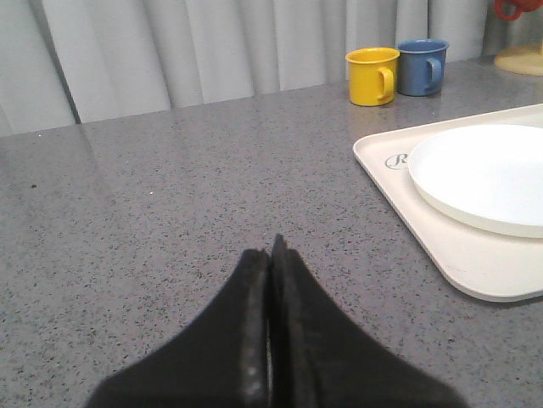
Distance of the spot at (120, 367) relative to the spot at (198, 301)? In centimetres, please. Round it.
7 cm
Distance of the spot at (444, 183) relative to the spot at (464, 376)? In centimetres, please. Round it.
21 cm
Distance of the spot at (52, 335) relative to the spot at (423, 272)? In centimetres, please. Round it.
28 cm
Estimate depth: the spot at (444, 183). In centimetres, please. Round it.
42 cm
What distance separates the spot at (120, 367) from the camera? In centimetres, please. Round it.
28 cm
